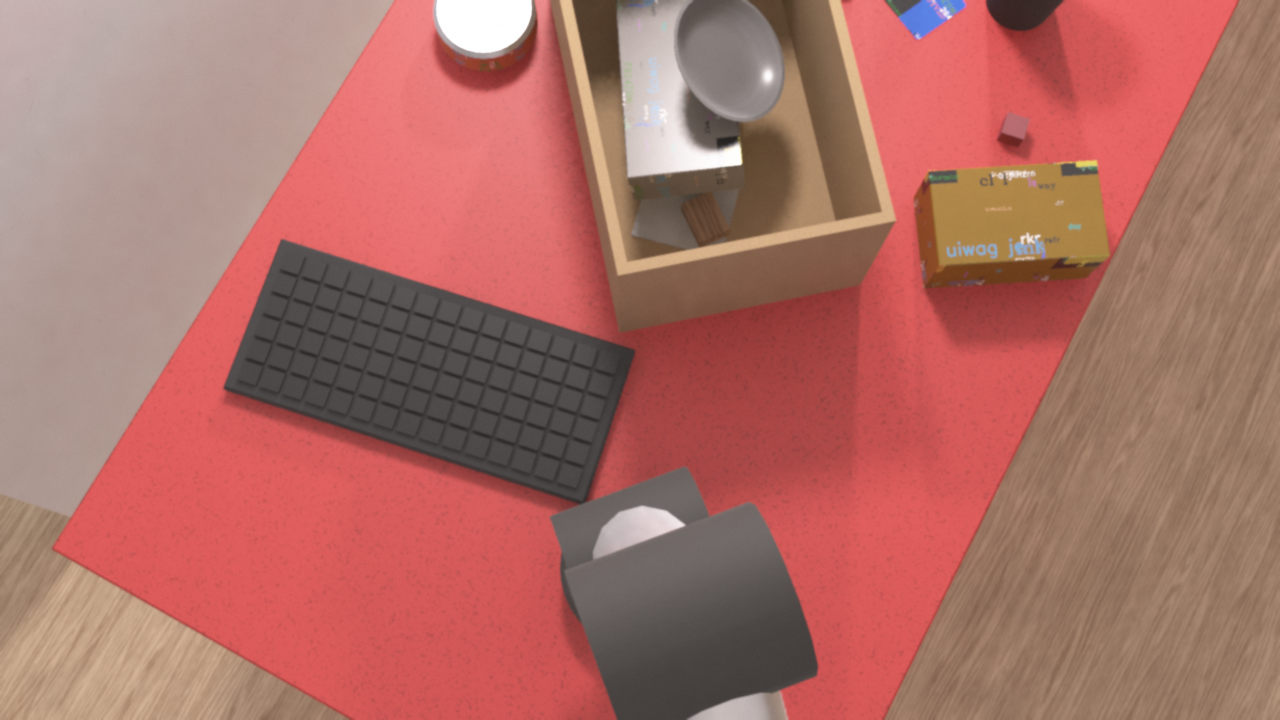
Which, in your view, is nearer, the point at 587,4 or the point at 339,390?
the point at 339,390

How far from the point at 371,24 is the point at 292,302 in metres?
0.73

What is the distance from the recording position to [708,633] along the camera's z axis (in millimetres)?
719

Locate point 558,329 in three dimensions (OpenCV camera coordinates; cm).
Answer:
(-6.5, -2.4, 122.1)

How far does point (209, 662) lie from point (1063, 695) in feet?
3.30

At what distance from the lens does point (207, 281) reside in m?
1.77

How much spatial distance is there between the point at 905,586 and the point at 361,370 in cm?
45.9

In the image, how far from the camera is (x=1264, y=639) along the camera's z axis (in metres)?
1.82

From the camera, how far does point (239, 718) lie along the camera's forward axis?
179.0cm

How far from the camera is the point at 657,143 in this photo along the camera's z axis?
117.8cm

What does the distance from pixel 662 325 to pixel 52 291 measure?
60.7 centimetres

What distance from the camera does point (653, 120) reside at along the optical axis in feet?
3.89

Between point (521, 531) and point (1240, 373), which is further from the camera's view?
point (1240, 373)

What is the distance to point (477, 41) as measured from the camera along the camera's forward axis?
125.1cm

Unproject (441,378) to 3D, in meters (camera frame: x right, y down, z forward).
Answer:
(-0.157, 0.015, 1.208)

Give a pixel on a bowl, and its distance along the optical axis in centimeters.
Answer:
[729,57], 118.4 centimeters

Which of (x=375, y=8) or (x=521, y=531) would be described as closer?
(x=521, y=531)

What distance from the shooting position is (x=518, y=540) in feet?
3.93

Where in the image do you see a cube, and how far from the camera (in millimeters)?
[1013,129], 1255 millimeters
